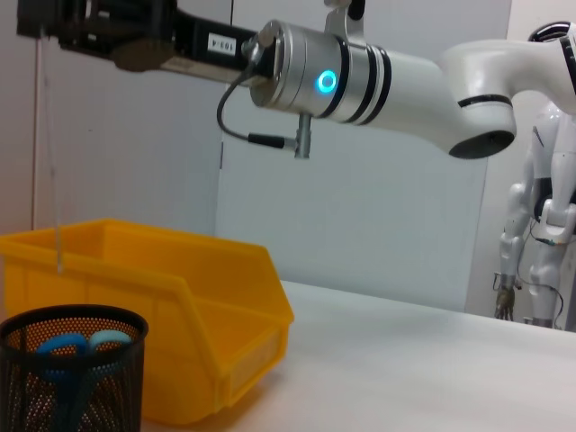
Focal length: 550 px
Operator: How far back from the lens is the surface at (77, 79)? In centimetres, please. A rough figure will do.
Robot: Roughly 55 centimetres
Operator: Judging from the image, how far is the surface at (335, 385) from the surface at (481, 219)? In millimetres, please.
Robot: Roughly 2107 millimetres
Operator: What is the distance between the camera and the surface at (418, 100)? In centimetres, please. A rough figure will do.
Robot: Roughly 48 centimetres
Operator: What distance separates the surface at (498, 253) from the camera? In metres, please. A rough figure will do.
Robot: Roughly 2.44 metres
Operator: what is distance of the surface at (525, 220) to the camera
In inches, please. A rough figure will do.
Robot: Roughly 84 inches
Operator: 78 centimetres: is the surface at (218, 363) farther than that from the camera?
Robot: No
